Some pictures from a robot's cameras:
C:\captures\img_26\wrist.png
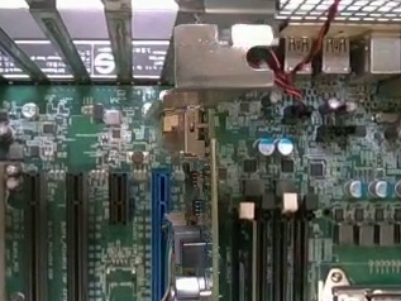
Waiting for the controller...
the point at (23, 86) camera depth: 23.6 centimetres
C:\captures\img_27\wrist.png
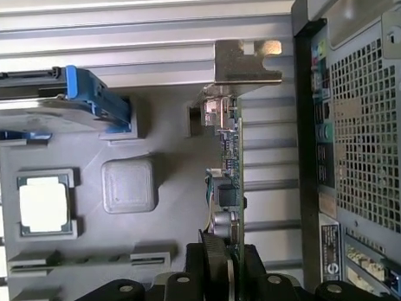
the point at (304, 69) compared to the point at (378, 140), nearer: the point at (378, 140)
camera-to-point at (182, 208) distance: 32.4 centimetres
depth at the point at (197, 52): 32.7 centimetres
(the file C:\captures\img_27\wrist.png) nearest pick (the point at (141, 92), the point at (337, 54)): the point at (337, 54)
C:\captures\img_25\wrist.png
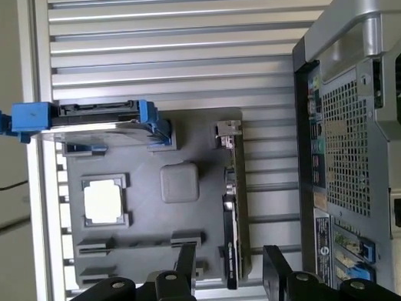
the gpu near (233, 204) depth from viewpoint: 29.7 centimetres
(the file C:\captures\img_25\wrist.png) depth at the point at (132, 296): 10.0 centimetres
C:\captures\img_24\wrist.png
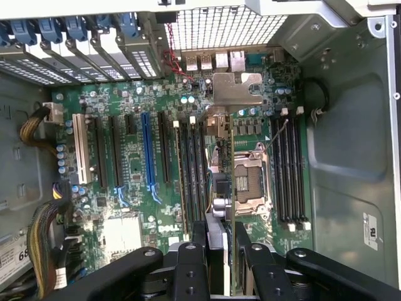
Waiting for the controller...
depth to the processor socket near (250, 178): 31.9 centimetres
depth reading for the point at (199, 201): 31.7 centimetres
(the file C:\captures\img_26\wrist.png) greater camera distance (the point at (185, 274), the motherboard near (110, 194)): the motherboard near (110, 194)
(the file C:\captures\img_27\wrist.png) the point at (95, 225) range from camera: 32.2 centimetres
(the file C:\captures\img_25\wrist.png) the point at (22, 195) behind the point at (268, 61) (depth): 82.5 centimetres
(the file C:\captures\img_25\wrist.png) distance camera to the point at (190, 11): 37.9 centimetres
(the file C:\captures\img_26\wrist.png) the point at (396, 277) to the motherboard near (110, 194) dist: 14.8 centimetres
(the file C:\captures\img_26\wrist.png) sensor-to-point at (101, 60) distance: 19.6 centimetres
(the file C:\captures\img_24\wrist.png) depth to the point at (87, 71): 26.2 centimetres
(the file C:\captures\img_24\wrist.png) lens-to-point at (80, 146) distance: 29.9 centimetres
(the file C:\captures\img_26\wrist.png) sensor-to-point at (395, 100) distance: 26.0 centimetres
